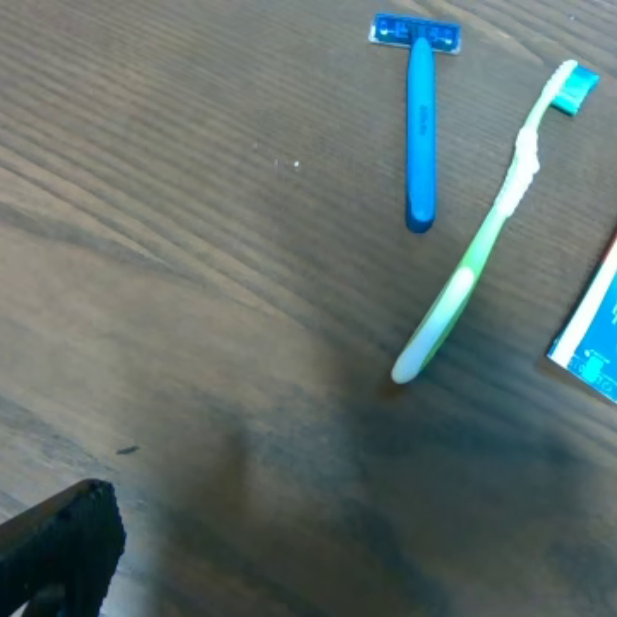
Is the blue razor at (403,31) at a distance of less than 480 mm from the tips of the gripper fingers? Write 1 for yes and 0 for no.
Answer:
1
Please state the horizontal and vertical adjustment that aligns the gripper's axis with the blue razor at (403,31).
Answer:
15 mm to the right and 75 mm up
